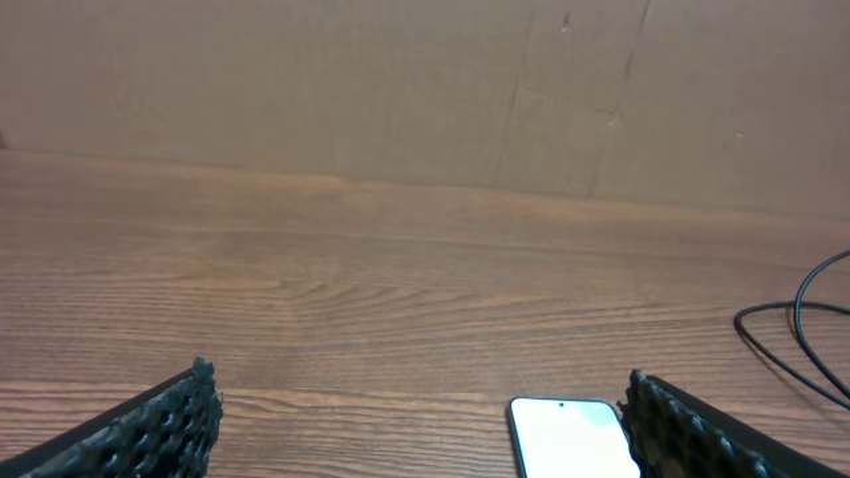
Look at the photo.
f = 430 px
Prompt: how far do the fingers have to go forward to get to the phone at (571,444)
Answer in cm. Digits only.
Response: 11.5

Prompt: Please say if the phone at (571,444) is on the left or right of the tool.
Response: right

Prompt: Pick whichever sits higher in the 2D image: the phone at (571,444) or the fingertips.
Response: the fingertips

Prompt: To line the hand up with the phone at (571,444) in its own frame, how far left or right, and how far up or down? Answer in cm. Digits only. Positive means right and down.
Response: (9.2, 16.2)

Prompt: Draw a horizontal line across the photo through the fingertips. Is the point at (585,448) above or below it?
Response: below

